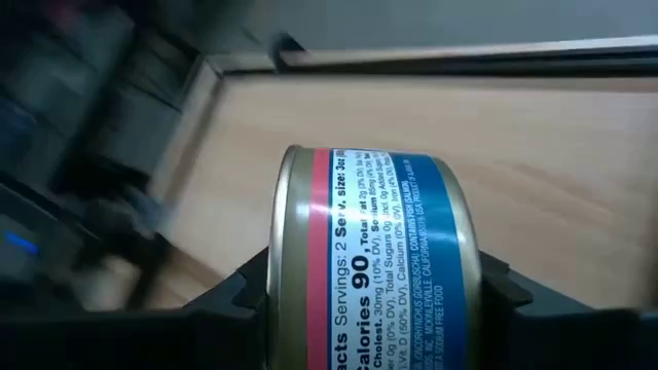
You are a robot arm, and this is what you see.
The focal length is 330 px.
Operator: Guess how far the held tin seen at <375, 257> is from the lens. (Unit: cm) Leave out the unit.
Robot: 6.9
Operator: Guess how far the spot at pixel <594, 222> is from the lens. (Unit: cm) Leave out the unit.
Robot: 17.0
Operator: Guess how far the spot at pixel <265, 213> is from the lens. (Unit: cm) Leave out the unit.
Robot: 30.3
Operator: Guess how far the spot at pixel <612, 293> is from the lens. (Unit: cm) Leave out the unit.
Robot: 15.8
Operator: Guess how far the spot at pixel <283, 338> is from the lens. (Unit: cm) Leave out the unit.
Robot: 6.4
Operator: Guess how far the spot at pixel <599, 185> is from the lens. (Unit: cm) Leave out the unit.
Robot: 17.4
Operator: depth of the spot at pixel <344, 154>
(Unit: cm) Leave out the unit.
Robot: 9.1
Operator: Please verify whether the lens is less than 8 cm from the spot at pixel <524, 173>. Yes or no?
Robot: no
